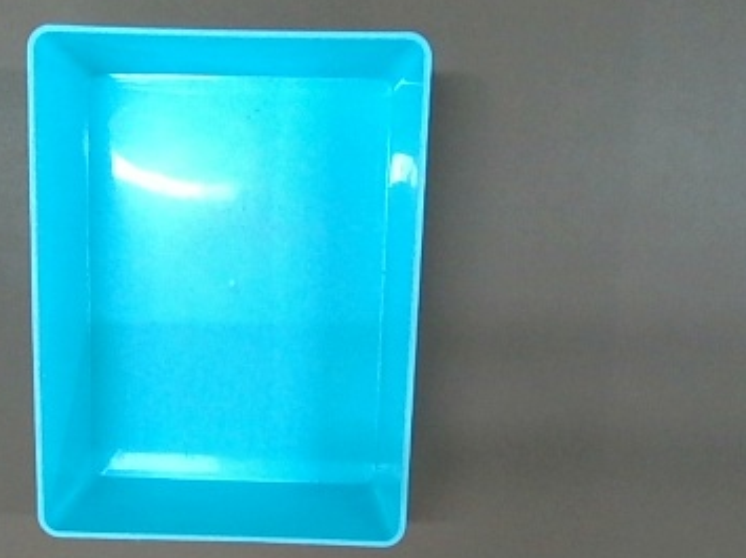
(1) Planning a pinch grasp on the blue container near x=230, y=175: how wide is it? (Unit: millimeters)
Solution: 246 mm
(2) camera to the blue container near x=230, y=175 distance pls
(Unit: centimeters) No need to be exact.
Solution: 60 cm
